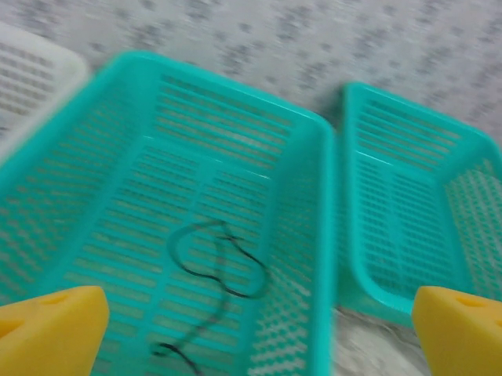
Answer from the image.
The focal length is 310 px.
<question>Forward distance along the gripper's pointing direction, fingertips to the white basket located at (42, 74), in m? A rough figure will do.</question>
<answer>0.28</answer>
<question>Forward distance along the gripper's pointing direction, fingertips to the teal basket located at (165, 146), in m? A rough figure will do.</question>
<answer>0.32</answer>
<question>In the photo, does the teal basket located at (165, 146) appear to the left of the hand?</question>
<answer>yes</answer>
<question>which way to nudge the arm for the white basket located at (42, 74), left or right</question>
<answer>left</answer>
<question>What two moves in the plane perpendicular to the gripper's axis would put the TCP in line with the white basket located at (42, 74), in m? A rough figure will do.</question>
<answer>left: 0.23 / up: 0.04</answer>
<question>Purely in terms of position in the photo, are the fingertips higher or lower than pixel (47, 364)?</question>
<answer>higher</answer>
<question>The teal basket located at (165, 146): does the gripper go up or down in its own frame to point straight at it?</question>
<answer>down</answer>
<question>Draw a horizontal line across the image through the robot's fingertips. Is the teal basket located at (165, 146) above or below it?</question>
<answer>above</answer>
